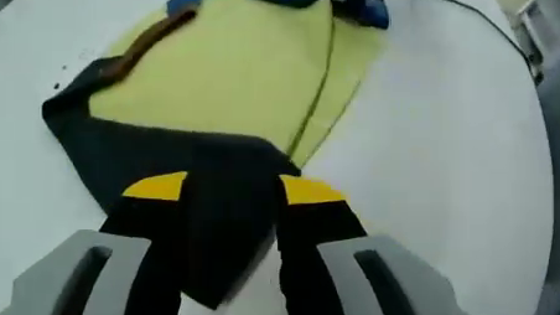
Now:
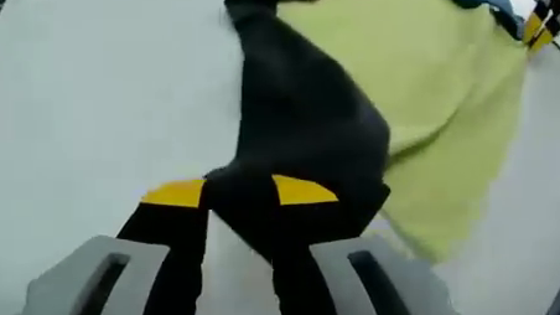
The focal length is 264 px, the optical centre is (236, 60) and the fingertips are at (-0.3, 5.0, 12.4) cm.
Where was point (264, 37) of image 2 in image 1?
[83, 141]
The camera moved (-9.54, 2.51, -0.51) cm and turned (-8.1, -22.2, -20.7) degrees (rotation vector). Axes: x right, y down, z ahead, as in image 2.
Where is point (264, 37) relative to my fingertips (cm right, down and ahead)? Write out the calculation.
In image 1: (83, 141)
Lens distortion: too large to triangulate
Estimated depth ≈ 25.4 cm
Right of the camera = (x − centre x) × depth ÷ focal length = (264 − 236) × 25.4 ÷ 264 = 2.7 cm
Down from the camera = (y − centre y) × depth ÷ focal length = (37 − 60) × 25.4 ÷ 264 = -2.2 cm
Offset = (right, down, depth) − fingertips = (2.7, -2.2, 25.4) − (-0.3, 5.0, 12.4) = (3.0, -7.2, 13.0) cm
If I closed now, would that point be between the fingertips? no
